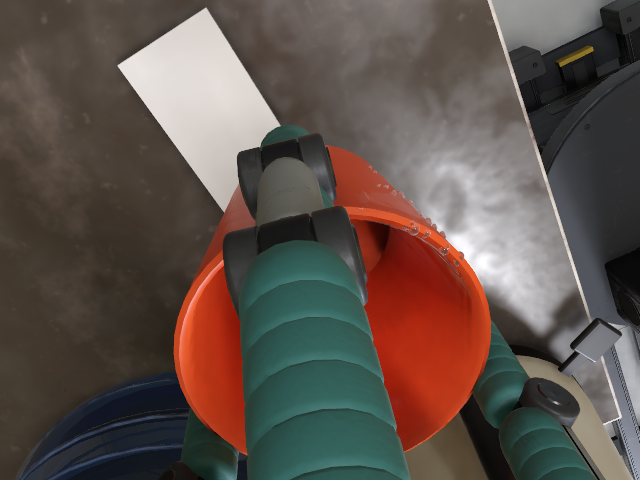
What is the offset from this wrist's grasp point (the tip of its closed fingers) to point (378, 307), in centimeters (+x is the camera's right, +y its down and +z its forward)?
(1.9, 0.2, 5.0)

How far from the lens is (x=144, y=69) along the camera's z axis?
34.1cm

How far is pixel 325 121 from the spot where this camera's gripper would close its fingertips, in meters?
0.215

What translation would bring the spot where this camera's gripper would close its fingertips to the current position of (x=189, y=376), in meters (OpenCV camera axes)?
(-0.037, 0.013, -0.015)

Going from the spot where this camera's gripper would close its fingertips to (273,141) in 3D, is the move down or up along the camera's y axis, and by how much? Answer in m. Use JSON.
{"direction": "up", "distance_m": 0.047}

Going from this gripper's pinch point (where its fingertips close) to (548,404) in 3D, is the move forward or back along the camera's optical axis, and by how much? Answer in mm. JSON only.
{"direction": "back", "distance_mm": 23}

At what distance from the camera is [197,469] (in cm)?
16.0

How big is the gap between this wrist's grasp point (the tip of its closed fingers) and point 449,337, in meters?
0.037

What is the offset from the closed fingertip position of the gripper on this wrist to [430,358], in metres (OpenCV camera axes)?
(0.031, 0.014, 0.013)

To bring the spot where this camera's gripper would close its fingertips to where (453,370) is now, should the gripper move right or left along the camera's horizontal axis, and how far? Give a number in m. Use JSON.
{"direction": "right", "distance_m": 0.036}

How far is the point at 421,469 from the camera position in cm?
40.9

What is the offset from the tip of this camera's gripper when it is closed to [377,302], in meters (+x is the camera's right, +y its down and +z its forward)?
(0.019, 0.001, 0.052)

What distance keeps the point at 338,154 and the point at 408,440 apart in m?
0.095

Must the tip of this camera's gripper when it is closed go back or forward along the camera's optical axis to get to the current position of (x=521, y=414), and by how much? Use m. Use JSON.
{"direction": "back", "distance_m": 0.025}

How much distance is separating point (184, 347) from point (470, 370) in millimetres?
78

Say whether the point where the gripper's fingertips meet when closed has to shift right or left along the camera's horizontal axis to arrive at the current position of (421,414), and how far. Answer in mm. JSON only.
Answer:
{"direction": "right", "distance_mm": 27}

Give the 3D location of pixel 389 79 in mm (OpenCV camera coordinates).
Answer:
(41, -96, 360)

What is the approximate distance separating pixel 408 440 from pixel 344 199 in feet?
0.250

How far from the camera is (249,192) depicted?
11.8 cm

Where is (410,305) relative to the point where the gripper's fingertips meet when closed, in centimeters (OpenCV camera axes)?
(2.8, 0.0, 3.4)
